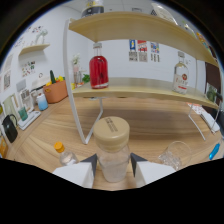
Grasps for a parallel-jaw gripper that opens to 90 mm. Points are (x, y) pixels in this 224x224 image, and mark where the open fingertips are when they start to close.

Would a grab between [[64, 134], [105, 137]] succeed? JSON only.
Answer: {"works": false, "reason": "finger_hits_object"}

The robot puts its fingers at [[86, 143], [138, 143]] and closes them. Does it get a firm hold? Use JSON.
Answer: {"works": true}

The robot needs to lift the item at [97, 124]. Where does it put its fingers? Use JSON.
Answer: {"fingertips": [[88, 147], [136, 144]]}

